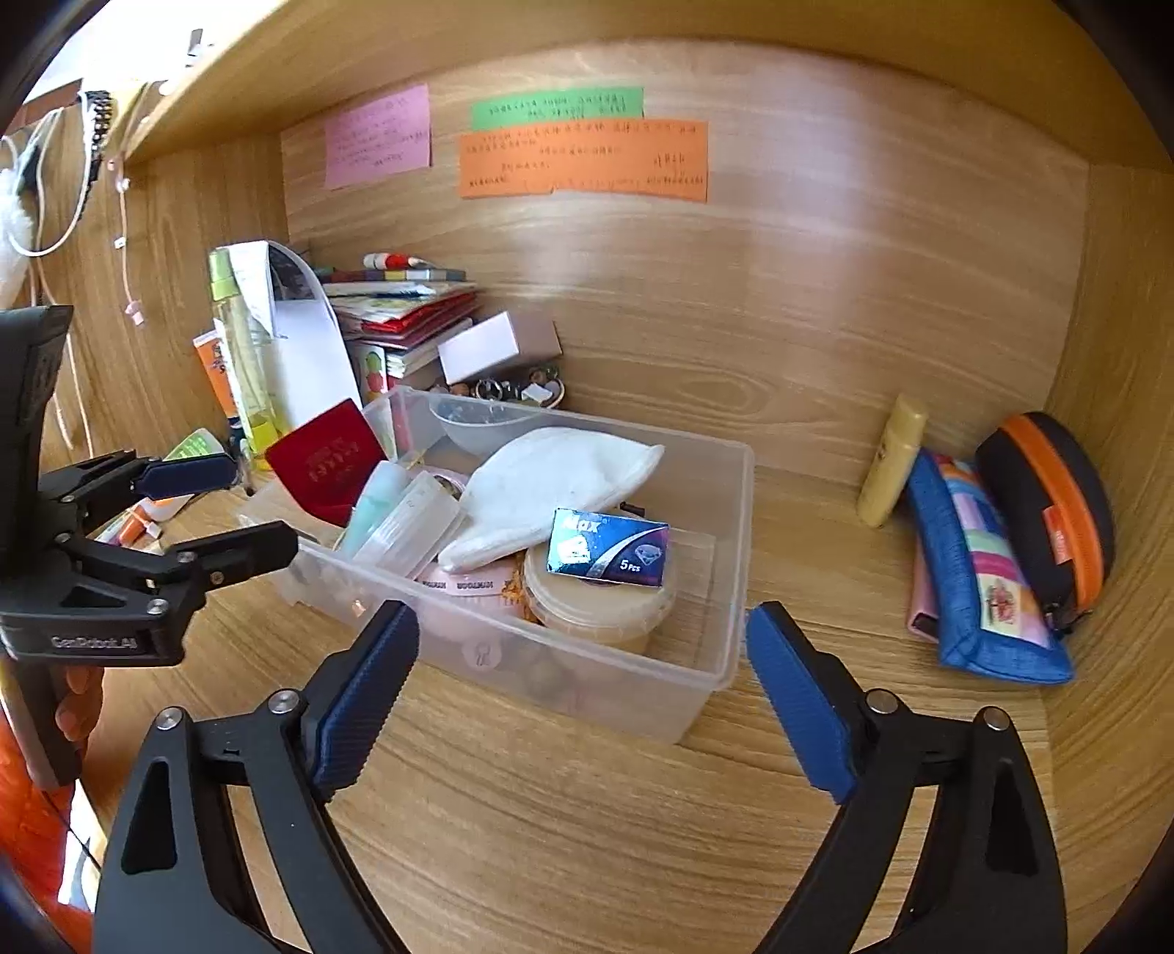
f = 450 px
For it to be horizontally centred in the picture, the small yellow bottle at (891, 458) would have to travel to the left.
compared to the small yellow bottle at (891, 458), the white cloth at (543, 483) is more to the left in this shot.
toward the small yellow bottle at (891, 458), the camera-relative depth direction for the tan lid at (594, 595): farther
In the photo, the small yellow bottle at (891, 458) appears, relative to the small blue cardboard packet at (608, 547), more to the right.
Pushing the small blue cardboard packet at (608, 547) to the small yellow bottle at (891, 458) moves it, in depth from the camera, farther
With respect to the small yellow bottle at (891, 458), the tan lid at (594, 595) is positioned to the left in the frame.
